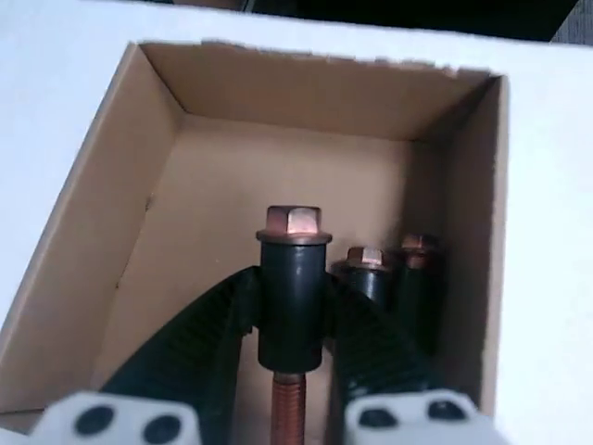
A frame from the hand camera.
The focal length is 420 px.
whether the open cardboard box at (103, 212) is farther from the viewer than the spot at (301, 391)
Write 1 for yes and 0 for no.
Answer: 1
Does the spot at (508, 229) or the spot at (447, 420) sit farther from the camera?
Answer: spot at (508, 229)
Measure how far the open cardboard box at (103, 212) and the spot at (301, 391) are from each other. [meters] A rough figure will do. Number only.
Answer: 0.11
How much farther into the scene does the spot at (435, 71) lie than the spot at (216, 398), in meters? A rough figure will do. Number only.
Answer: 0.08
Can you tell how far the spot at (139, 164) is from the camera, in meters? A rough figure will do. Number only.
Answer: 0.20
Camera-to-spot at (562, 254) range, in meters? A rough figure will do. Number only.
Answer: 0.18
